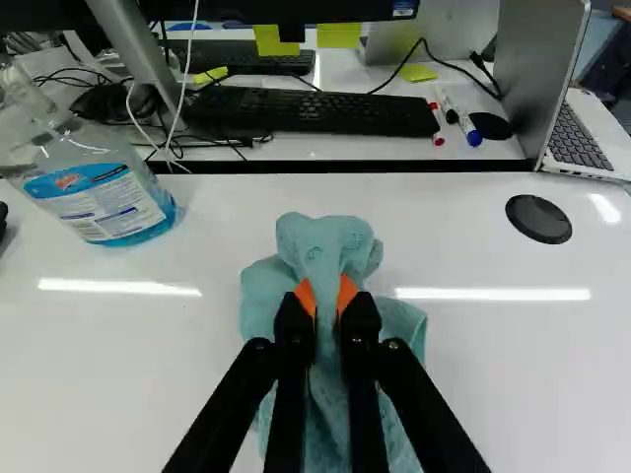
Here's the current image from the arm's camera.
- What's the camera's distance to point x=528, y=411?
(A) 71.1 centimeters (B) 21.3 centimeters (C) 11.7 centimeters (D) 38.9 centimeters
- (B) 21.3 centimeters
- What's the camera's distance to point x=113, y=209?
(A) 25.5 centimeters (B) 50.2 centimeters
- (A) 25.5 centimeters
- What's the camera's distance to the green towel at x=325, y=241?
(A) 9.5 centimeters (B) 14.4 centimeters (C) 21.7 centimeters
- (B) 14.4 centimeters
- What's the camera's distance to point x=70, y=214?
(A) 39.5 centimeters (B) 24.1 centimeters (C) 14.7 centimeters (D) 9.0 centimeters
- (B) 24.1 centimeters
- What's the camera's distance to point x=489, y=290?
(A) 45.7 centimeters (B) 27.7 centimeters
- (B) 27.7 centimeters
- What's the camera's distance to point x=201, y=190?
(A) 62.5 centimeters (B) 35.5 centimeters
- (B) 35.5 centimeters
